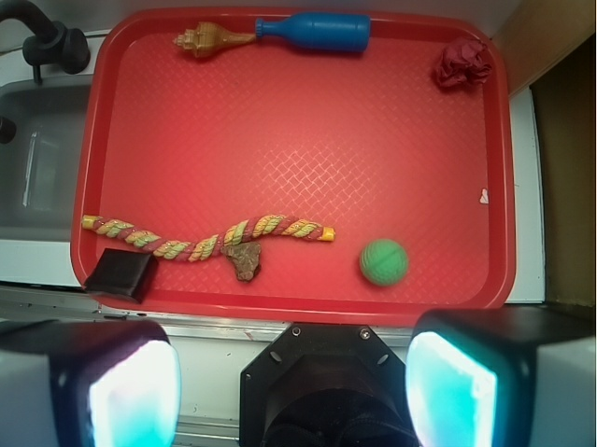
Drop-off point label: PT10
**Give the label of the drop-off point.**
The drop-off point is labelled PT10.

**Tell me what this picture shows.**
It shows an overhead view of a red tray with several small, varied objects spread across it, next to a sink.

**what is distance between the spot at (194, 70) and the rock located at (244, 262)**
20.6 cm

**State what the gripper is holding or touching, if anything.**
Nothing

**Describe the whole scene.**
A red tray sits beside a grey sink with a dark faucet, seen from above. On the tray are a blue bottle, a tan spiral shell-like object, a crumpled dark red item, a green ball, a twisted red and yellow rope, a brown rock-like piece and a black block. The dark gripper with glowing teal areas shows along the bottom edge.

**How far does the spot at (398, 250) lie from the point of view of this shot?**
26.7 cm

**Please tell me the depth of the rock located at (244, 262) as seen from the camera.**
26.3 cm

**Can you measure the red tray located at (280, 140) to the green ball located at (384, 262)?**
15.0 cm

